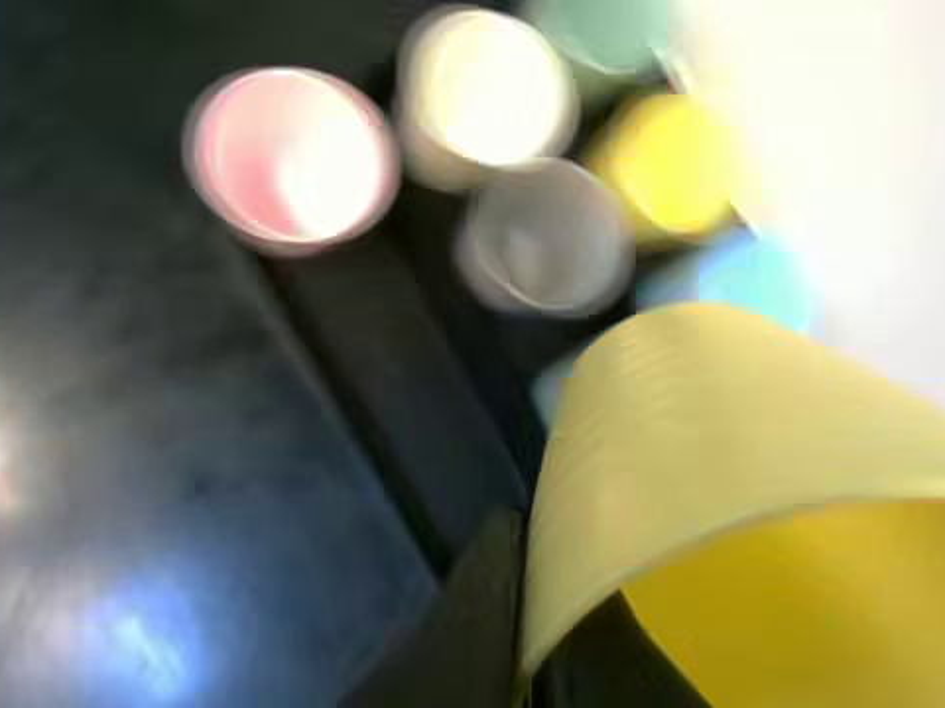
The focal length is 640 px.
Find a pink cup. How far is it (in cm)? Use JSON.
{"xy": [290, 158], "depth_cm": 28.8}
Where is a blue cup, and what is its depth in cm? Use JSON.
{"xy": [747, 276], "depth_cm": 34.8}
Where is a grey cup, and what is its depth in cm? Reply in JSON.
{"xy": [544, 236], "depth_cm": 32.4}
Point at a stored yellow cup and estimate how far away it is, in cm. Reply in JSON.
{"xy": [668, 158], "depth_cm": 33.9}
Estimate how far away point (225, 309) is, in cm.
33.1
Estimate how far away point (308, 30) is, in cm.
35.8
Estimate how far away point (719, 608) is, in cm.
11.9
